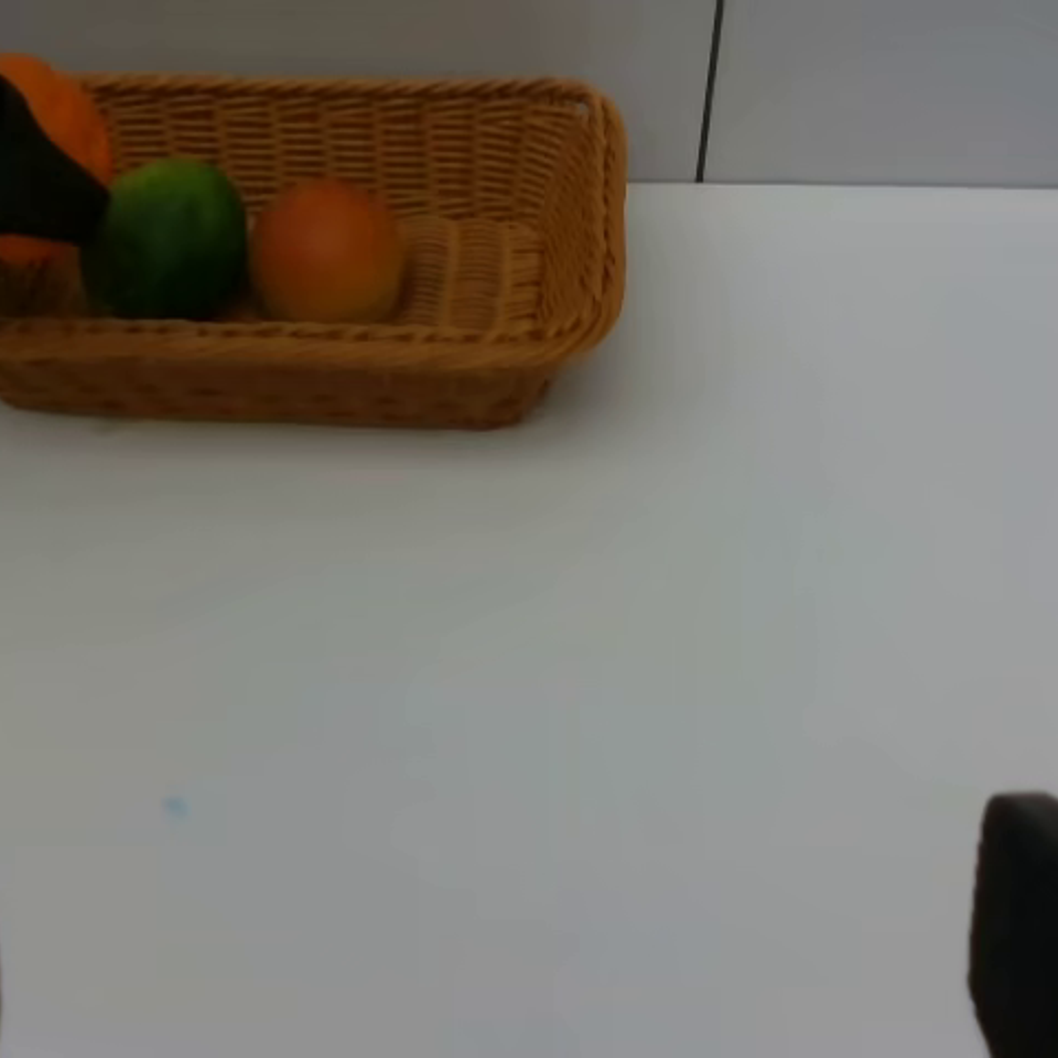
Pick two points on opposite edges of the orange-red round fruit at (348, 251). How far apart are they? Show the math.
Real size ≈ 6.8 cm
Endpoints: (250, 251), (408, 251)
Size in the image = 408 - 250 = 158 px
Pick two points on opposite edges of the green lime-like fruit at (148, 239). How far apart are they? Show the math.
Real size ≈ 6.3 cm
Endpoints: (95, 239), (245, 239)
Size in the image = 245 - 95 = 150 px
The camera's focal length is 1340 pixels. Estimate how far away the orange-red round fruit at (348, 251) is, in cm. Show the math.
Distance from the camera = focal length * real size / size in the image = 1340 * 6.8 / 158 = 57.7 cm
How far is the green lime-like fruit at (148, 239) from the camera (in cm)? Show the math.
Distance from the camera = focal length * real size / size in the image = 1340 * 6.3 / 150 = 56.3 cm
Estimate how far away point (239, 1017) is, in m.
0.390
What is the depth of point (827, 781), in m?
0.435
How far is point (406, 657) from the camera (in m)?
0.473
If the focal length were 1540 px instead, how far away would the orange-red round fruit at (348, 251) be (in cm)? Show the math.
Distance from the camera = focal length * real size / size in the image = 1540 * 6.8 / 158 = 66.3 cm
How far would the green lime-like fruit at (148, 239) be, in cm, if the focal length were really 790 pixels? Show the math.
Distance from the camera = focal length * real size / size in the image = 790 * 6.3 / 150 = 33.2 cm
